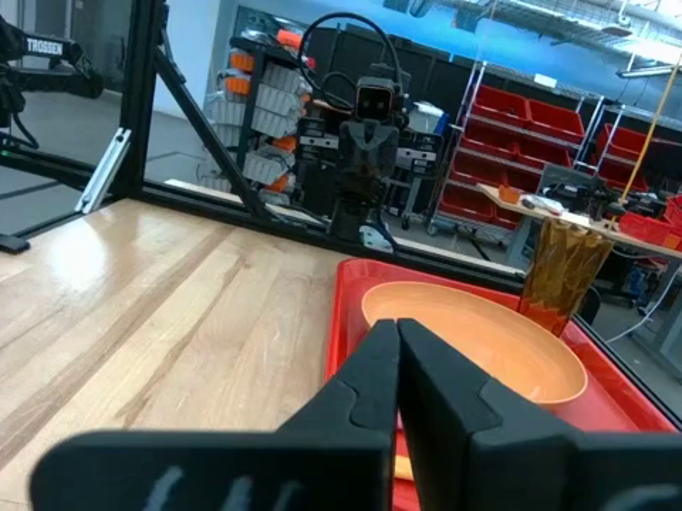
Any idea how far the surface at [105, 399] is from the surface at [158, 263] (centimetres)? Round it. About 25 centimetres
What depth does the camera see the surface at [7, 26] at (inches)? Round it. About 26 inches
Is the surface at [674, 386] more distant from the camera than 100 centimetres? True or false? True
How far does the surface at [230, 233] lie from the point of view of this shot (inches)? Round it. About 28 inches
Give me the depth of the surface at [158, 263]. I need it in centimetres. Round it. About 55 centimetres
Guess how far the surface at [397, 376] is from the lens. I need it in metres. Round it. About 0.07 metres
